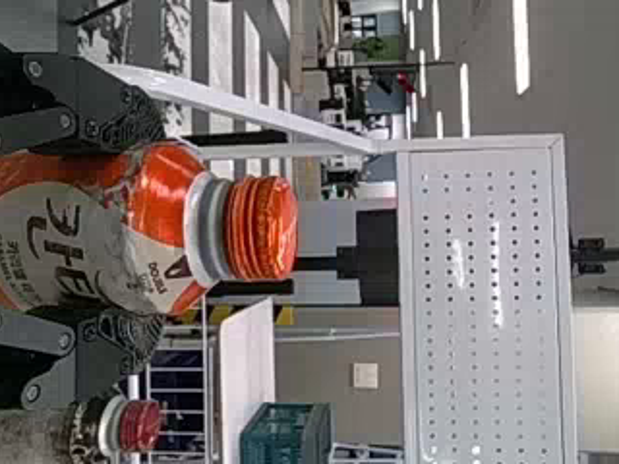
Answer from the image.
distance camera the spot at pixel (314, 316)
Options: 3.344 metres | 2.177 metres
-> 2.177 metres
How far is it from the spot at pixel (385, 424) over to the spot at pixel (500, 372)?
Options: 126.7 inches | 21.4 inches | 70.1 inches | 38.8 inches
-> 70.1 inches
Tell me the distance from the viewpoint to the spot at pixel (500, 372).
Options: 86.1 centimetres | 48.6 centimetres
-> 48.6 centimetres
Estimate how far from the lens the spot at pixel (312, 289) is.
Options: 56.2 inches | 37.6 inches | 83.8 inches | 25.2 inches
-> 83.8 inches
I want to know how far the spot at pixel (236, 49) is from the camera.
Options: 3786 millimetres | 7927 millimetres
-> 3786 millimetres
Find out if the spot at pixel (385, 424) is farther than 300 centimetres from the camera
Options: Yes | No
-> No
